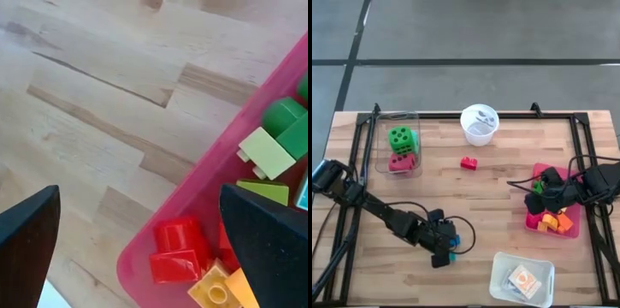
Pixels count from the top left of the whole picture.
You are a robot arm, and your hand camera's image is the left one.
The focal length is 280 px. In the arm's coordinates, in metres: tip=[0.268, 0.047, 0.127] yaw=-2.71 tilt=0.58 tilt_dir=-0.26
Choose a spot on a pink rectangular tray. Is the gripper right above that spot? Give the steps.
Pink rectangular tray: at (191, 205)
Where the gripper would land: (208, 175)
Gap right in the image: about -0.013 m
Gap up in the image: about -0.026 m
Image right, in the arm's axes = (cos(yaw), sin(yaw)) = (cos(-2.71), sin(-2.71)) = (-0.908, -0.418)
Image up, in the arm's axes = (-sin(yaw), cos(yaw)) = (0.418, -0.908)
Move = gap right * image right + gap up * image up = -0.013 * (-0.908, -0.418) + (-0.026) * (0.418, -0.908) = (0.001, 0.029) m
New position = tip + move = (0.268, 0.047) + (0.001, 0.029) = (0.269, 0.076) m
Distance to move = sqrt(0.001^2 + 0.029^2) = 0.029 m
Lined up (within 0.02 m)? 0.029 >= 0.02, so no
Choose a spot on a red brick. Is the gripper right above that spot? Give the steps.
Red brick: at (177, 248)
Where the gripper would land: (208, 175)
Gap right in the image: about -0.010 m
Gap up in the image: about -0.045 m
Image right, in the arm's axes = (cos(yaw), sin(yaw)) = (cos(-2.71), sin(-2.71)) = (-0.908, -0.418)
Image up, in the arm's axes = (-sin(yaw), cos(yaw)) = (0.418, -0.908)
Move = gap right * image right + gap up * image up = -0.010 * (-0.908, -0.418) + (-0.045) * (0.418, -0.908) = (-0.010, 0.045) m
New position = tip + move = (0.268, 0.047) + (-0.010, 0.045) = (0.258, 0.092) m
Distance to move = sqrt((-0.010)^2 + 0.045^2) = 0.046 m
Lined up (within 0.02 m)? 0.046 >= 0.02, so no
